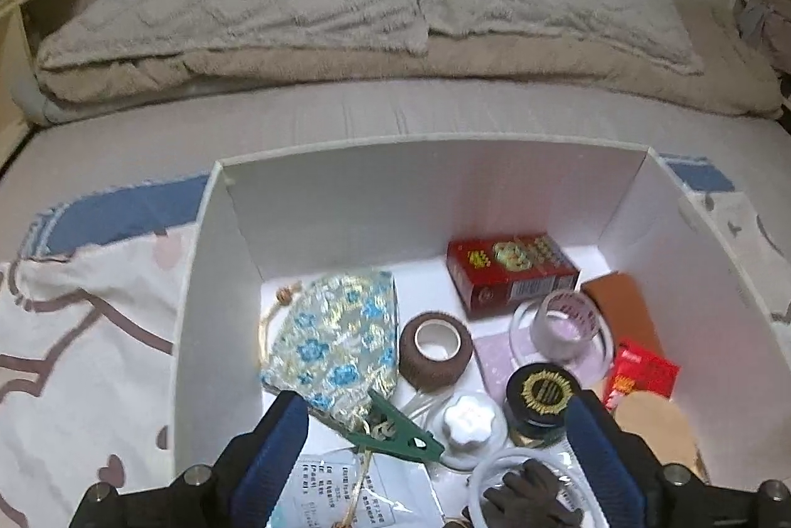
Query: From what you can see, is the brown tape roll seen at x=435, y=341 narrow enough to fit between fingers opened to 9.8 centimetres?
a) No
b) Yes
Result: b)
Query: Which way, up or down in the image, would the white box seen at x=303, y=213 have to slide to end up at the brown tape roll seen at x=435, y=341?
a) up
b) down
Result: b)
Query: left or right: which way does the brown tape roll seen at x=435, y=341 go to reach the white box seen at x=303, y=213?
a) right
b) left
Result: b)
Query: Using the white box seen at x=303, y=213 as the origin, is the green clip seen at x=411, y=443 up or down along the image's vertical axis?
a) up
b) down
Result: b)
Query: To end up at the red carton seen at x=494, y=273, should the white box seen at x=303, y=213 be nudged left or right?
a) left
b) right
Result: b)
